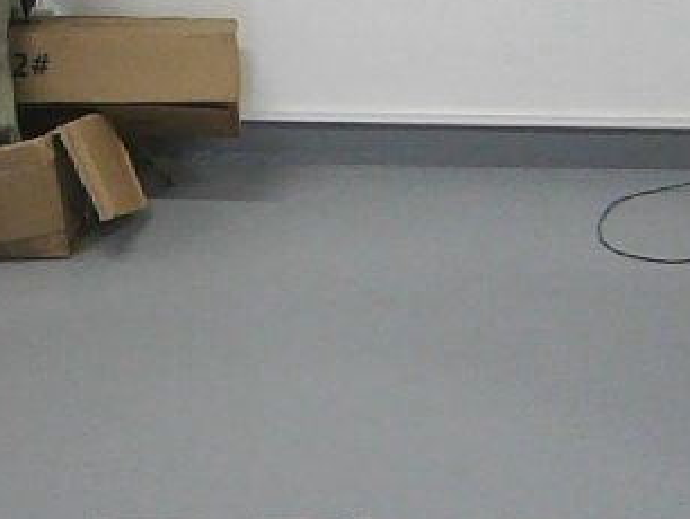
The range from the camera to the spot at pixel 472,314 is 209.5 centimeters.
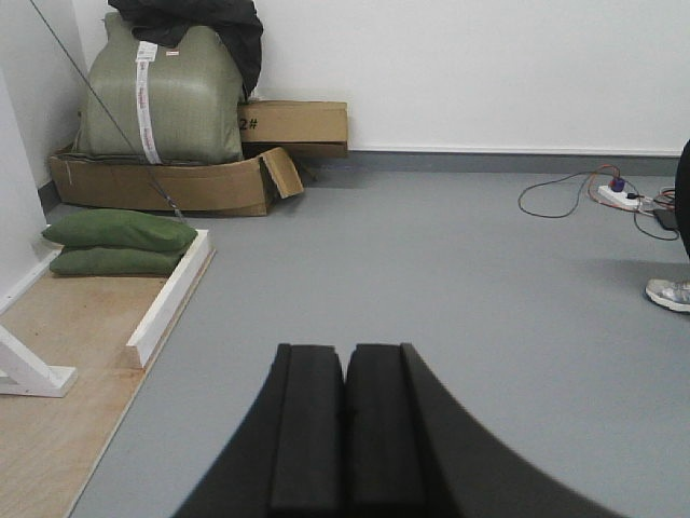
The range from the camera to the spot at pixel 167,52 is 213.0 centimeters.
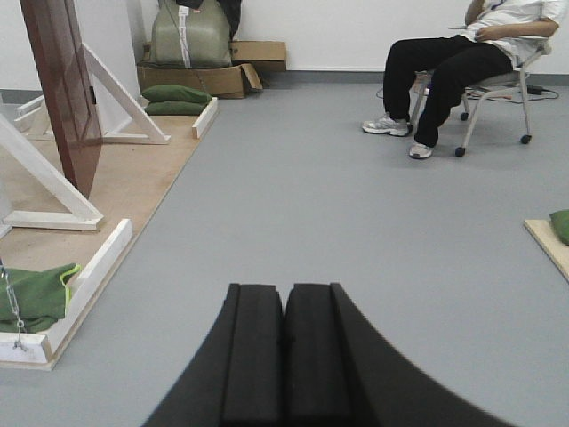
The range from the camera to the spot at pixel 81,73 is 227.0 centimeters.
